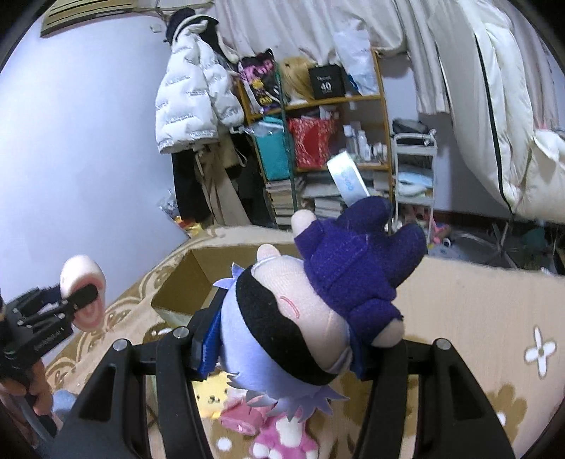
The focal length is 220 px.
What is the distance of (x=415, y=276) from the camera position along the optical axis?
35.4 centimetres

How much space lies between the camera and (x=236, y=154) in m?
1.19

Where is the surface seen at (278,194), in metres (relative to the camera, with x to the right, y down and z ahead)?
(-0.019, -0.216, 1.175)

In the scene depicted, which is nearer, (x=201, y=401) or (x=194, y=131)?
(x=201, y=401)

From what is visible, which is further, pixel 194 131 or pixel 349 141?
pixel 349 141

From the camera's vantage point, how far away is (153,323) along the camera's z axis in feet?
1.25

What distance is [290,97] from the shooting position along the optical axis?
0.94m

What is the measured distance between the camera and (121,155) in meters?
0.96

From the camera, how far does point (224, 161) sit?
115.4cm

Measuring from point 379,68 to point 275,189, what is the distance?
2.660 feet

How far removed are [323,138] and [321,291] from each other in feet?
3.30

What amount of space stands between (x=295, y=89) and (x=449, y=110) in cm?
73.2

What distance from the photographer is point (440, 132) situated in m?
0.82

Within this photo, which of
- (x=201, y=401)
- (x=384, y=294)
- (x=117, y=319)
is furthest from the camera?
(x=117, y=319)

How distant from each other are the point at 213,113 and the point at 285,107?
1.124 feet

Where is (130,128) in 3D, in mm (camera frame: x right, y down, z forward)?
(-917, -639, 964)

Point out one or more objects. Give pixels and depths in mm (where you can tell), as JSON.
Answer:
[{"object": "doll plush", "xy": [311, 300], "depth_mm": 71}, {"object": "white label", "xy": [348, 182]}]

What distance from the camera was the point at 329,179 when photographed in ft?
3.60
